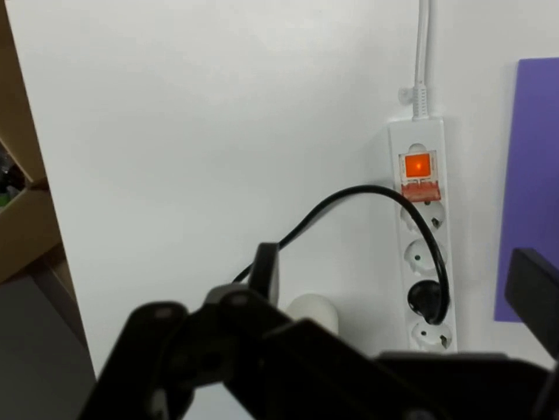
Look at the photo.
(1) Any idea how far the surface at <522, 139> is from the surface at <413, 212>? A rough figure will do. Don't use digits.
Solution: twelve centimetres
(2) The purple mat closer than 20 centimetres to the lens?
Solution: no
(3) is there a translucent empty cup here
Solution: no
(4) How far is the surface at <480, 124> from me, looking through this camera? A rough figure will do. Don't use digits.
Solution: thirty-nine centimetres
